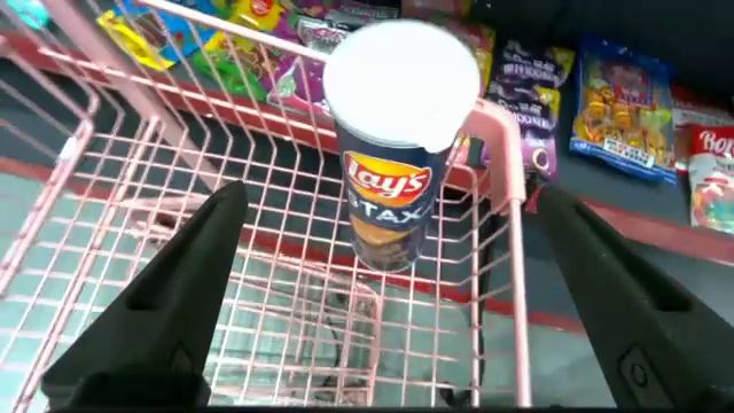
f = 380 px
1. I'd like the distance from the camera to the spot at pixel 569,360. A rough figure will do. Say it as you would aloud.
Forty inches
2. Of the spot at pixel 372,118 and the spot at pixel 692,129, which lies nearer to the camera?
The spot at pixel 372,118
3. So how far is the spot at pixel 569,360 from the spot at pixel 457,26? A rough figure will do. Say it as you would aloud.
Thirty-six inches
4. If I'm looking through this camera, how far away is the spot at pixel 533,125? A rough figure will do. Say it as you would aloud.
Twenty-one inches
